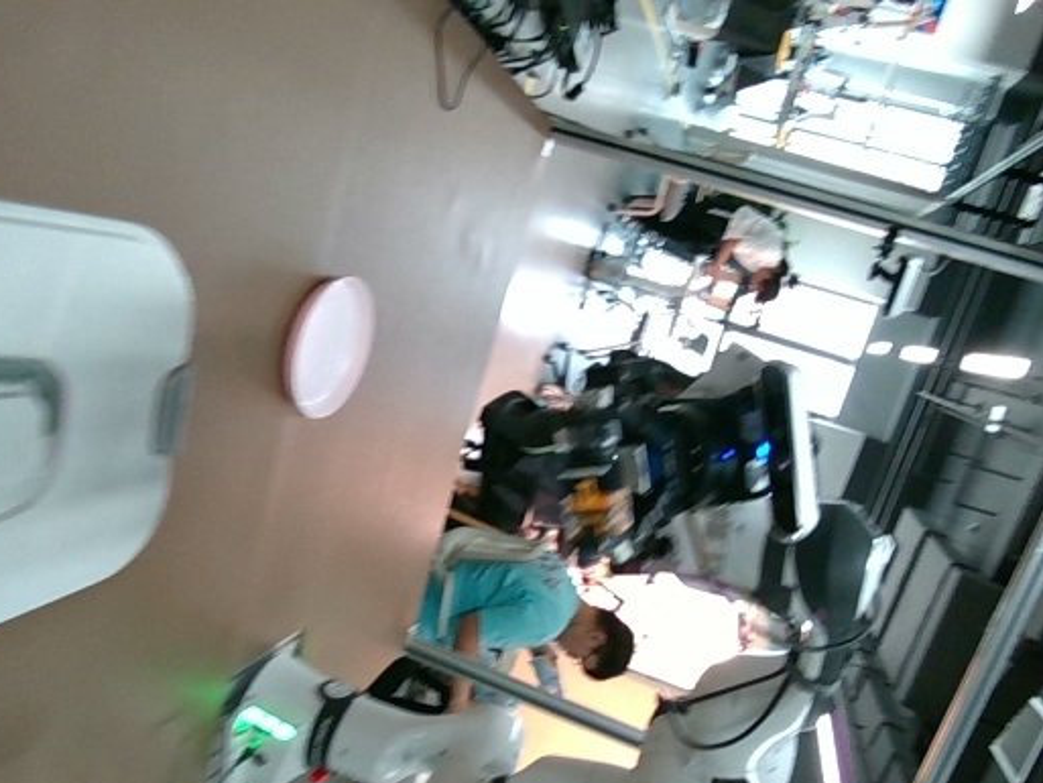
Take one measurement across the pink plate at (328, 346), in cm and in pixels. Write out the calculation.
Actual span ≈ 18.1 cm
Edges: (311, 415), (345, 277)
Span in pixels = sqrt((345 - 311)^2 + (415 - 277)^2) = 142 px
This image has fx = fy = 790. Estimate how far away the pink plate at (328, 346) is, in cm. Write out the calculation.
Depth = focal length * actual span / span in pixels = 790 * 18.1 / 142 = 100.7 cm
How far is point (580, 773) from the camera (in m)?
0.90
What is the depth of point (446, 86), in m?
1.09
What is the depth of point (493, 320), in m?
1.66
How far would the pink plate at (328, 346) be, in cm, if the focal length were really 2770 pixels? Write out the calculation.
Depth = focal length * actual span / span in pixels = 2770 * 18.1 / 142 = 353.1 cm
